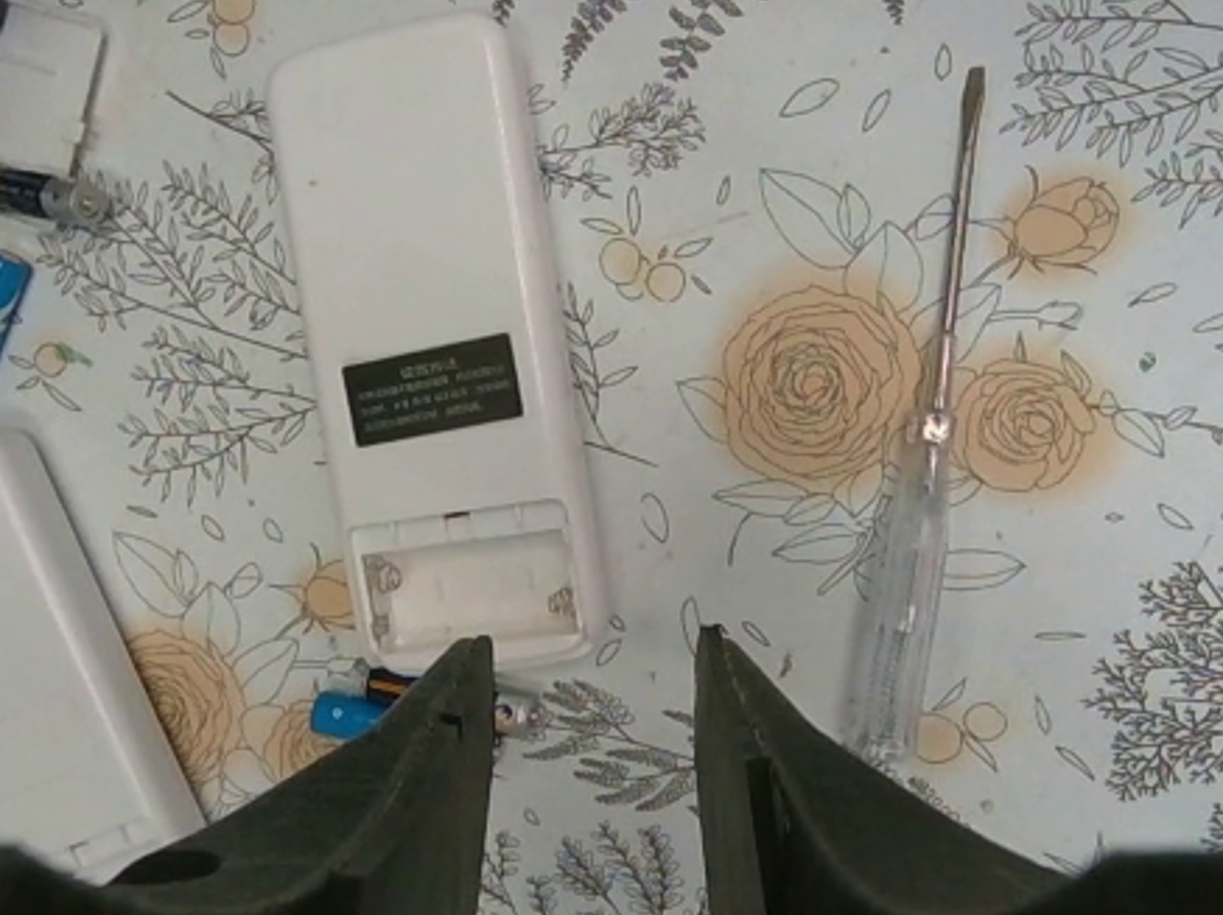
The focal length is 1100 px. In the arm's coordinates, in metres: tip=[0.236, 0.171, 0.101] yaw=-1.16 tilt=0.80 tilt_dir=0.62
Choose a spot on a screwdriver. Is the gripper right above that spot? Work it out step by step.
Screwdriver: at (919, 510)
Where the gripper would land: (690, 571)
Gap right in the image ~ 0.047 m
Gap up in the image ~ 0.015 m
Image right, in the arm's axes = (cos(yaw), sin(yaw)) = (cos(-1.16), sin(-1.16)) = (0.399, -0.917)
Image up, in the arm's axes = (-sin(yaw), cos(yaw)) = (0.917, 0.399)
Move = gap right * image right + gap up * image up = 0.047 * (0.399, -0.917) + 0.015 * (0.917, 0.399) = (0.033, -0.037) m
Goal = tip + move = (0.236, 0.171) + (0.033, -0.037) = (0.269, 0.134) m
Length of the move = sqrt(0.033**2 + (-0.037)**2) = 0.050 m
Lined up (within 0.02 m)? 0.050 >= 0.02, so no
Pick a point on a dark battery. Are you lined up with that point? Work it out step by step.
Dark battery: at (4, 191)
Where the gripper would land: (690, 571)
Gap right in the image ~ -0.153 m
Gap up in the image ~ 0.084 m
Image right, in the arm's axes = (cos(yaw), sin(yaw)) = (cos(-1.16), sin(-1.16)) = (0.399, -0.917)
Image up, in the arm's axes = (-sin(yaw), cos(yaw)) = (0.917, 0.399)
Move = gap right * image right + gap up * image up = -0.153 * (0.399, -0.917) + 0.084 * (0.917, 0.399) = (0.016, 0.174) m
Goal = tip + move = (0.236, 0.171) + (0.016, 0.174) = (0.252, 0.345) m
Length of the move = sqrt(0.016**2 + 0.174**2) = 0.175 m
Lined up (within 0.02 m)? 0.175 >= 0.02, so no
